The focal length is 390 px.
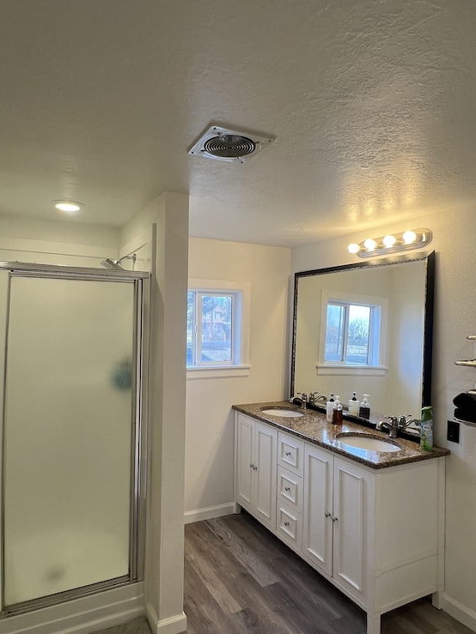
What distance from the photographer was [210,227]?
289 centimetres

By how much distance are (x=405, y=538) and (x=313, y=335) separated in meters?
1.65

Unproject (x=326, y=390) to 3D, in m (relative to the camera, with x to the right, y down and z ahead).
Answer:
(0.73, 0.61, 3.28)

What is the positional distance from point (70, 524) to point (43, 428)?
0.56 meters

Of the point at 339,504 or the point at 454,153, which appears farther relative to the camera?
the point at 339,504

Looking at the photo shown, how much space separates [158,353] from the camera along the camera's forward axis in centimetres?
215

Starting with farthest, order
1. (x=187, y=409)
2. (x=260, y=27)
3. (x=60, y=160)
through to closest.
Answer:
(x=187, y=409) → (x=60, y=160) → (x=260, y=27)

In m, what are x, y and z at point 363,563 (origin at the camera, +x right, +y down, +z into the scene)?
(0.68, 1.34, 2.15)

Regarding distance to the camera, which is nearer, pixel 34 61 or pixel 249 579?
pixel 34 61

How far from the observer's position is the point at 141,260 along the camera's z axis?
2.45 m

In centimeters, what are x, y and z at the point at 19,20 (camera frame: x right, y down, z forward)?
(-49, -67, 88)

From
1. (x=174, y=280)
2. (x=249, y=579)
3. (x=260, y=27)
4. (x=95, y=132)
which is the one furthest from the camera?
(x=249, y=579)

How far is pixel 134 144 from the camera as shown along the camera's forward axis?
1.51 metres

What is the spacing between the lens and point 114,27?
0.90 meters

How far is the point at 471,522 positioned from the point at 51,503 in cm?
227

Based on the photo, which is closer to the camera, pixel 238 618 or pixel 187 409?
pixel 238 618

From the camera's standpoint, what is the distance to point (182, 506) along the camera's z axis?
6.96 feet

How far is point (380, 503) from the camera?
211 cm

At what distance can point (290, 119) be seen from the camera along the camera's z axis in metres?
1.32

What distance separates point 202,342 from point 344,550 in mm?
1826

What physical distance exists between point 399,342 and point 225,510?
2043 mm

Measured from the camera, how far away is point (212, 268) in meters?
3.34

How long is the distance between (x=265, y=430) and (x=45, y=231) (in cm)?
216
